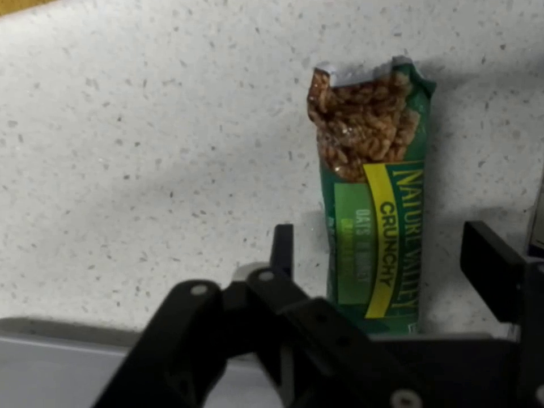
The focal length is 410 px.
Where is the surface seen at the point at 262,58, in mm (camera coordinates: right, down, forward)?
(-4, -58, 163)

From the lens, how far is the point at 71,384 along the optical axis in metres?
0.230

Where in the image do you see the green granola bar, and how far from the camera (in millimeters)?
[373, 135], 145 millimeters

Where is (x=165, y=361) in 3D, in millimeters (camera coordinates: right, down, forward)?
(-22, 33, 89)

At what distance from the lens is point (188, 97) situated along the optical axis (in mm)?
172

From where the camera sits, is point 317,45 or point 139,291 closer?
point 317,45

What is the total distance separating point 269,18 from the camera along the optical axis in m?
0.158

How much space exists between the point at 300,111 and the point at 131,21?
74mm

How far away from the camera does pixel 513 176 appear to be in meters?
0.169

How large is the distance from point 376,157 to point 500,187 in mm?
66

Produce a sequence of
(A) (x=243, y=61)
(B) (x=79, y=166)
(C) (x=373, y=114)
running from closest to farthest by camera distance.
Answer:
(C) (x=373, y=114)
(A) (x=243, y=61)
(B) (x=79, y=166)

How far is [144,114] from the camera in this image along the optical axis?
6.95 inches

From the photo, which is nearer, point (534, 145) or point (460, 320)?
point (534, 145)

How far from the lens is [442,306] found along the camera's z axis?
194 millimetres

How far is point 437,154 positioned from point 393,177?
0.114 feet

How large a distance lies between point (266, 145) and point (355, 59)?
0.050 meters

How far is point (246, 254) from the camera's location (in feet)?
0.641

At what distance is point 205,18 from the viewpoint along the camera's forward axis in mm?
161
